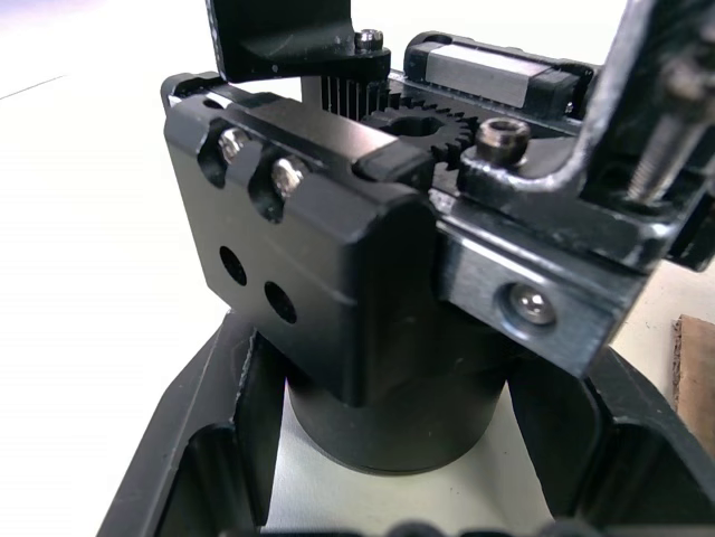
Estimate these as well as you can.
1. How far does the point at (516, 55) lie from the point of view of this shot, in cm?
~6.9cm
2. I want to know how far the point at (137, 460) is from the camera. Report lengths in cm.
~5.5cm
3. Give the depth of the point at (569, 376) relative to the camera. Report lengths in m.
~0.066m
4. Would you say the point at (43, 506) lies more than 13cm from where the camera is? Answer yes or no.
no
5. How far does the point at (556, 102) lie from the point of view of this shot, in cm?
~6.3cm
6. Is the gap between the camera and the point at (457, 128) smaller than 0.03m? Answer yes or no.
no
